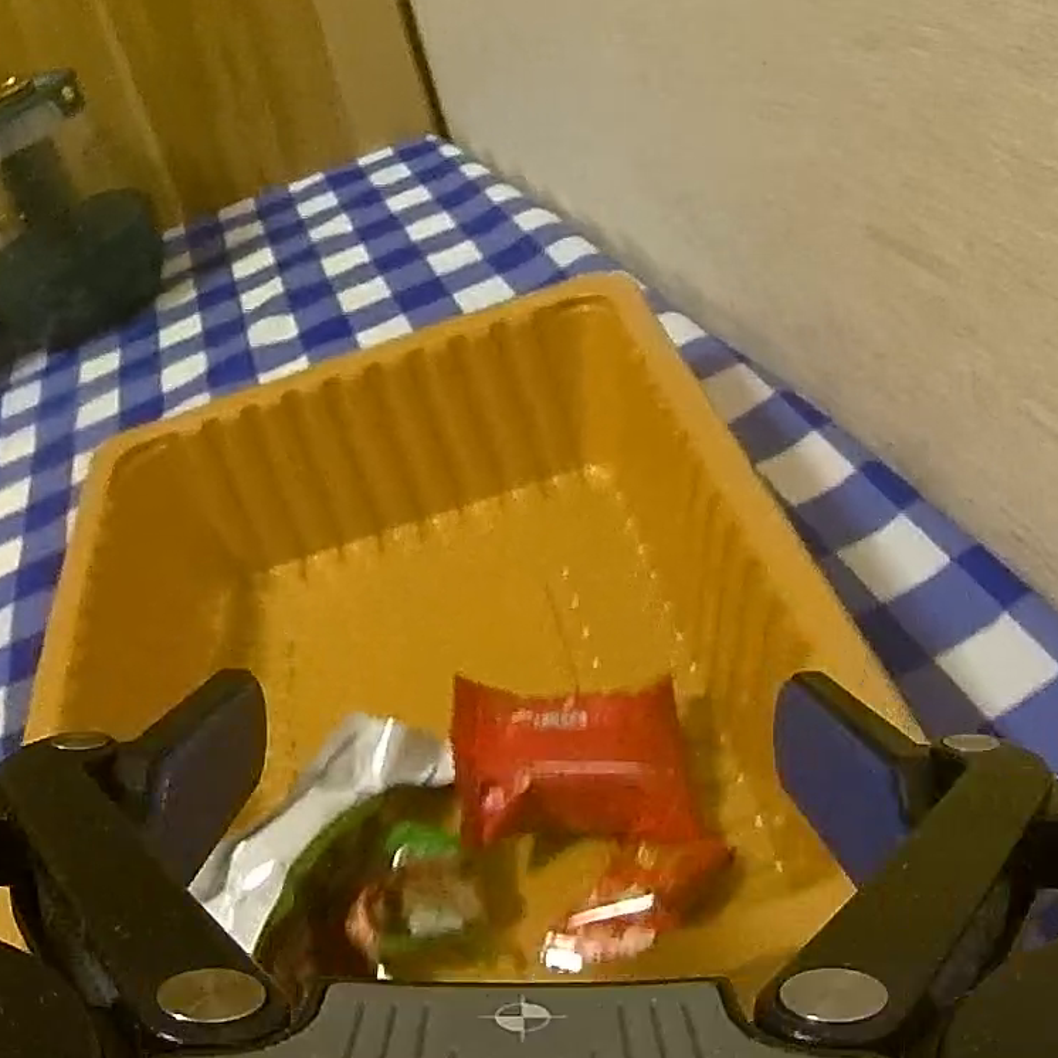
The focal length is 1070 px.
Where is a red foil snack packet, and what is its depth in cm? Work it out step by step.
Location: (535, 763)
Edge pixels: (454, 761), (685, 758)
Apparent span = √((685 - 454)² + (761 - 758)²) = 231 px
Physical span ≈ 6.0 cm
Depth = focal length · physical span / apparent span = 1070 · 6.0 / 231 = 27.8 cm
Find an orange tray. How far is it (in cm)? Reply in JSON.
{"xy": [519, 494], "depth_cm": 40.4}
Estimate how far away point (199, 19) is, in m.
0.69
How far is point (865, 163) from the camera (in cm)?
30.1
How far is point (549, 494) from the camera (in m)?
0.40
